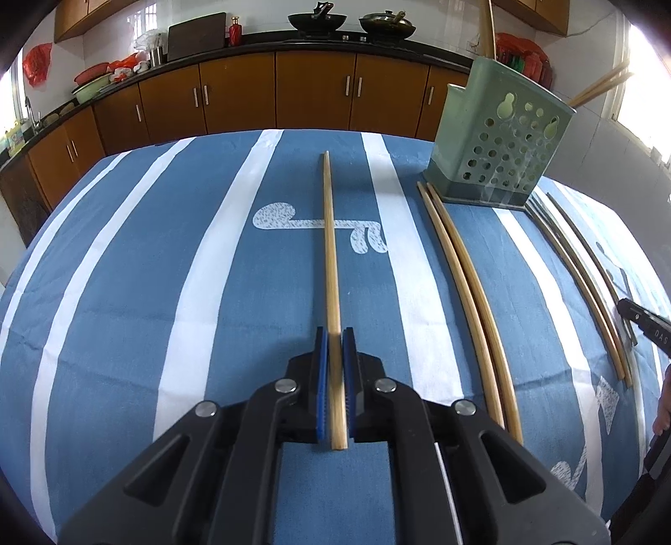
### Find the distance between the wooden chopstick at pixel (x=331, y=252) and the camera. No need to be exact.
16 cm

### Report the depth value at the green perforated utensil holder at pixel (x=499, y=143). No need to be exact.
17 cm

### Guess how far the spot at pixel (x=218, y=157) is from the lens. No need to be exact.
24 cm

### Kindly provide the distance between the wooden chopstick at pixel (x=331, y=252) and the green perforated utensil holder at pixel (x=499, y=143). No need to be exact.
17 cm

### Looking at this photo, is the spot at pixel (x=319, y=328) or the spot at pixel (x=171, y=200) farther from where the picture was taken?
the spot at pixel (x=171, y=200)

